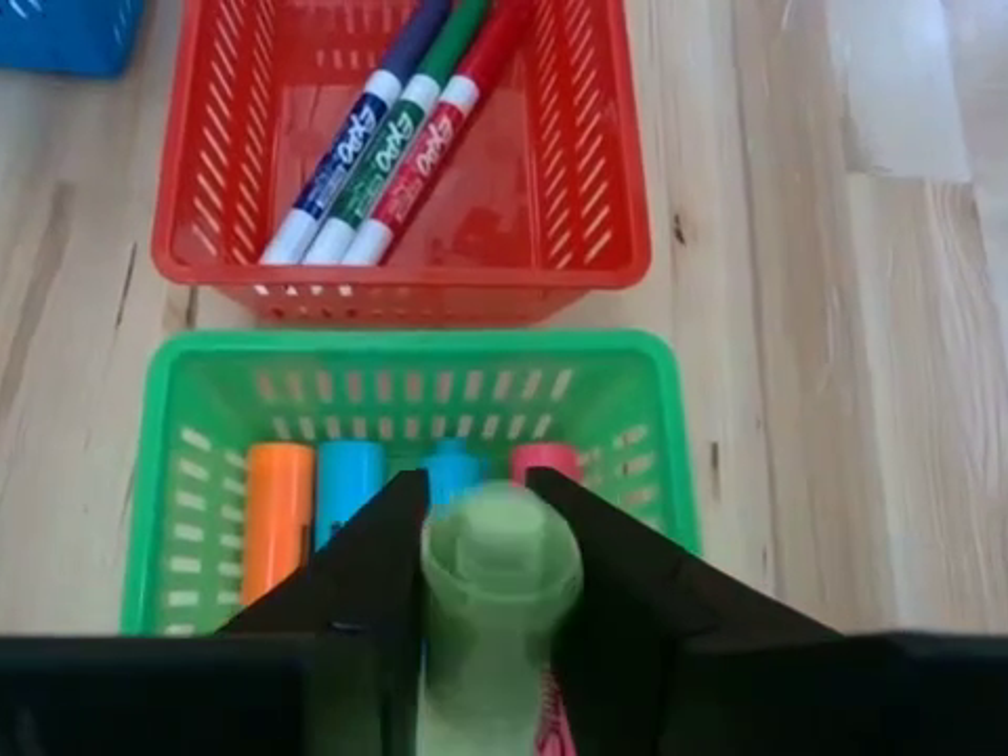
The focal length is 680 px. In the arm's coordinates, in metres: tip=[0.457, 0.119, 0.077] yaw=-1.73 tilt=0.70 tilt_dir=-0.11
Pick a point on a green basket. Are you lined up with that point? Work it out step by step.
Green basket: at (196, 452)
Spot straight below the gripper: (470, 557)
Error right in the image ≈ -0.063 m
Error up in the image ≈ 0.019 m
Image right, in the arm's axes = (cos(yaw), sin(yaw)) = (cos(-1.73), sin(-1.73)) = (-0.159, -0.987)
Image up, in the arm's axes = (-sin(yaw), cos(yaw)) = (0.987, -0.159)
Move = error right × image right + error up × image up = -0.063 × (-0.159, -0.987) + 0.019 × (0.987, -0.159) = (0.029, 0.059) m
Goal = tip + move = (0.457, 0.119) + (0.029, 0.059) = (0.486, 0.178) m
Length of the move = √(0.029² + 0.059²) = 0.066 m
Lined up (within 0.02 m)? 0.066 ≥ 0.02, so no
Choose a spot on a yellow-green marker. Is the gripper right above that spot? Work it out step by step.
Yellow-green marker: at (492, 578)
Spot straight below the gripper: (470, 557)
Error right in the image ≈ -0.001 m
Error up in the image ≈ -0.014 m
Image right, in the arm's axes = (cos(yaw), sin(yaw)) = (cos(-1.73), sin(-1.73)) = (-0.159, -0.987)
Image up, in the arm's axes = (-sin(yaw), cos(yaw)) = (0.987, -0.159)
Move = error right × image right + error up × image up = -0.001 × (-0.159, -0.987) + (-0.014) × (0.987, -0.159) = (-0.014, 0.003) m
Goal = tip + move = (0.457, 0.119) + (-0.014, 0.003) = (0.443, 0.122) m
Length of the move = √((-0.014)² + 0.003²) = 0.014 m
Lined up (within 0.02 m)? 0.014 < 0.02, so yes
